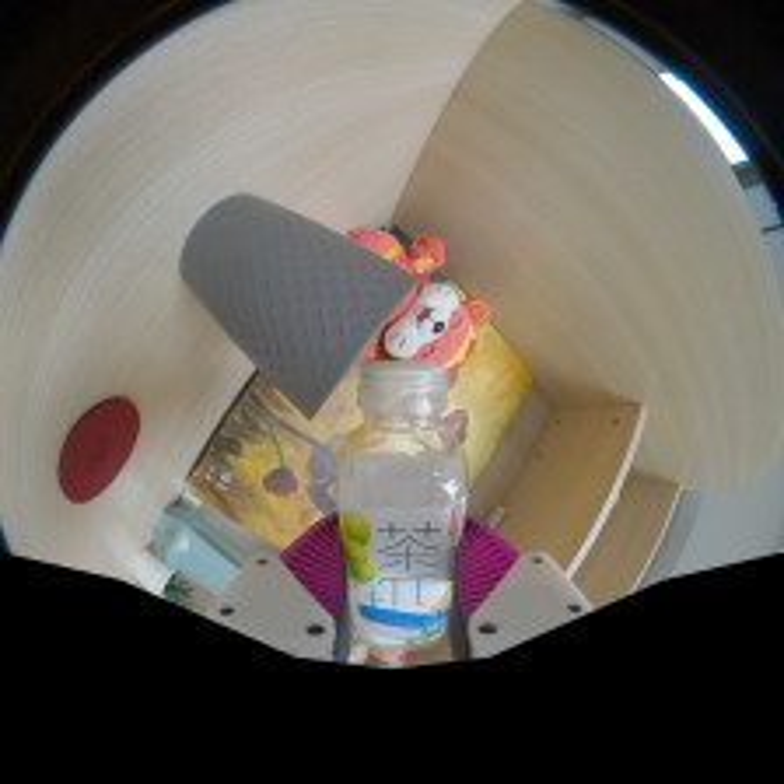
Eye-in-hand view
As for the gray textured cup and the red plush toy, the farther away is the red plush toy.
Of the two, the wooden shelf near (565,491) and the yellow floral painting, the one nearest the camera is the yellow floral painting.
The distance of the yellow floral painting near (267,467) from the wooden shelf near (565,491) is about 18.5 inches.
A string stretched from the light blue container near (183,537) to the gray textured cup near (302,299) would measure 14.8 inches.
